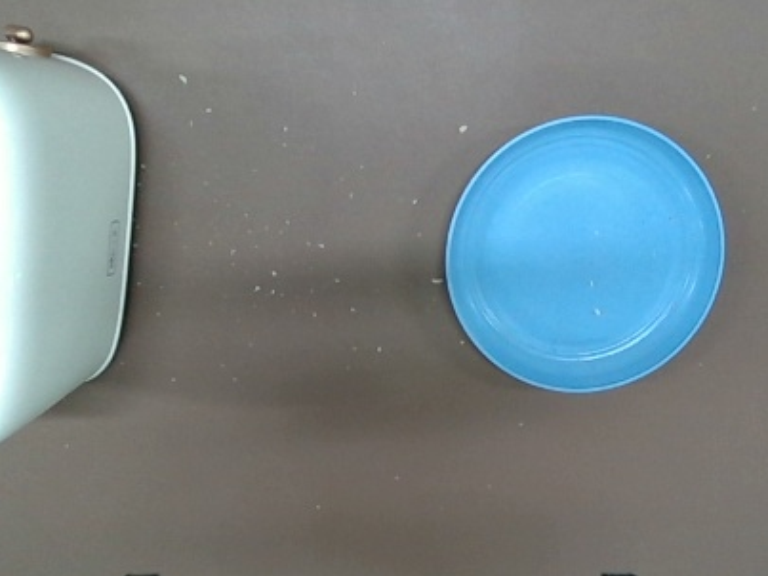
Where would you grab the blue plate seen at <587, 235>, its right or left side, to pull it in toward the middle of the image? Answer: Left.
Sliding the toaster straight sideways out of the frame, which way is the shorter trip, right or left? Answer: Left.
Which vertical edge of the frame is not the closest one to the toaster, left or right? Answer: Right.
